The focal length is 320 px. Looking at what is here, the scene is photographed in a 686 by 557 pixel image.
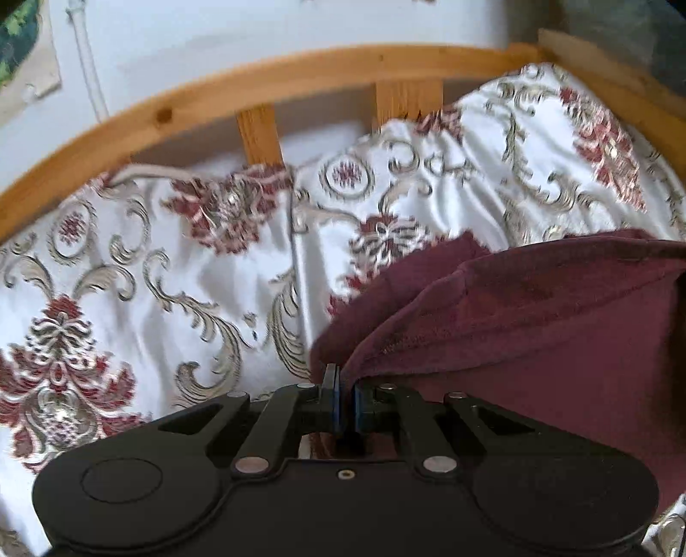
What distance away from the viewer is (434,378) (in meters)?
0.146

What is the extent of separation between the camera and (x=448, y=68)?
37.8cm

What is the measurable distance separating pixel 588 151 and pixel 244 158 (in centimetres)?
45.0

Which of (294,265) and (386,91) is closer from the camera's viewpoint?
(294,265)

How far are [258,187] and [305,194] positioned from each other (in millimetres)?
60

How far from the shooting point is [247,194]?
348 millimetres

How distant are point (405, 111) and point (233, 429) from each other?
469mm

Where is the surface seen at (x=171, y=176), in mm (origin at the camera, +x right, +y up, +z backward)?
(-215, 147, -332)

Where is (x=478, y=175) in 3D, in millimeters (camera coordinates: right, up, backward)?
(143, 132, -311)

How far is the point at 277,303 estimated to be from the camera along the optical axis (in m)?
0.276

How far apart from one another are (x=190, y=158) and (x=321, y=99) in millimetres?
192

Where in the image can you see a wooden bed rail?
(300, 73)

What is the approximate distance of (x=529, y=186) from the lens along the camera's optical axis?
31.1 centimetres

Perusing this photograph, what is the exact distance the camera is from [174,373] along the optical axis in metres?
0.238

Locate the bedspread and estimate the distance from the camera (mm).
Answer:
[172, 266], 300 mm

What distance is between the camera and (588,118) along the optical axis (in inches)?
11.64

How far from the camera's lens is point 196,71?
0.315m

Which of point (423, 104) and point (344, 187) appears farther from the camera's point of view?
point (423, 104)

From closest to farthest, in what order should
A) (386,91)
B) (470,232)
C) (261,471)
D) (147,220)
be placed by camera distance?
(261,471)
(470,232)
(147,220)
(386,91)
